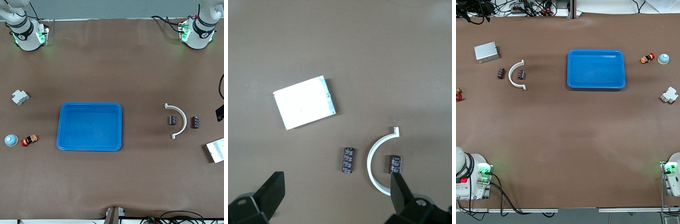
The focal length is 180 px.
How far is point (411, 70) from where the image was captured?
46.5 centimetres

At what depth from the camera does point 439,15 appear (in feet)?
1.493

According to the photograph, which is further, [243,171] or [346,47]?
[243,171]

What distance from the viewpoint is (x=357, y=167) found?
1.591ft

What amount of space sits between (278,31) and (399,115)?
0.386 m

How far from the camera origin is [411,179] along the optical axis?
47.8 cm

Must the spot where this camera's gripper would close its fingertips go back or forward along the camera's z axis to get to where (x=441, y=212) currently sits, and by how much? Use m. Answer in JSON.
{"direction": "back", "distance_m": 0.064}

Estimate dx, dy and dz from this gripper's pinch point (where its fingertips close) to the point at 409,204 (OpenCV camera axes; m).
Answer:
(0.042, -0.010, -0.062)

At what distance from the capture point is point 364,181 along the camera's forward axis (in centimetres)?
48.5

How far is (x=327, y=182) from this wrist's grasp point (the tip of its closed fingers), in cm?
35.3

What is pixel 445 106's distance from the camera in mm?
464

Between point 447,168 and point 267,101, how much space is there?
1.693 feet

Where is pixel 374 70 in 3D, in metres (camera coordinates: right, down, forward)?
(0.091, -0.109, 0.471)

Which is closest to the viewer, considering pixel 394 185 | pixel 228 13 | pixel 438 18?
pixel 394 185

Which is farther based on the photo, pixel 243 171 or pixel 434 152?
pixel 243 171

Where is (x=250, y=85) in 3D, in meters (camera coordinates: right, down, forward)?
(-0.237, -0.070, 0.491)

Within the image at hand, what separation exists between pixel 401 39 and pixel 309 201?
50.2cm

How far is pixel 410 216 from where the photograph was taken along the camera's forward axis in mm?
90

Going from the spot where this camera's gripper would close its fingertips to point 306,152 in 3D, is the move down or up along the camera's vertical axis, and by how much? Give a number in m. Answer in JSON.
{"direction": "down", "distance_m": 0.045}

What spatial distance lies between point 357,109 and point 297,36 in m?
0.248

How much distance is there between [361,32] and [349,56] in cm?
6.8

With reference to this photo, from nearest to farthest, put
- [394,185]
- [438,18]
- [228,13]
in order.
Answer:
[394,185], [438,18], [228,13]

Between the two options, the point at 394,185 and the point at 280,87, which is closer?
the point at 394,185

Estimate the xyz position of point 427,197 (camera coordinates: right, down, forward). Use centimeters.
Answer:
(23.8, 23.3, 47.7)

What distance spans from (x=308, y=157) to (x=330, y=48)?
29.4 centimetres

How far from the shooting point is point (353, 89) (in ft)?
1.562

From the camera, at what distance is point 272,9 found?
1.571 ft
